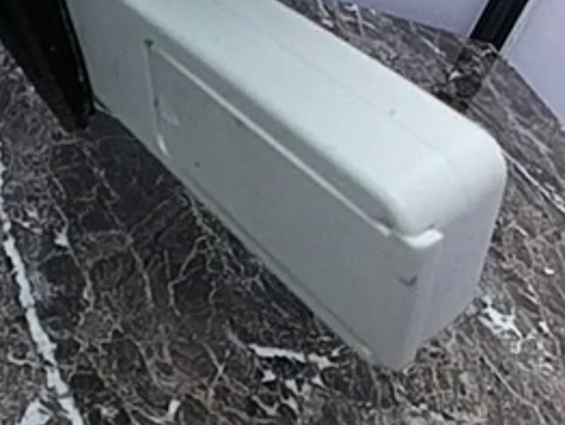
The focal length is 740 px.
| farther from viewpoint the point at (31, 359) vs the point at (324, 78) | The point at (31, 359) |
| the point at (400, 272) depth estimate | 0.089 m |
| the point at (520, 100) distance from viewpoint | 0.684 m |
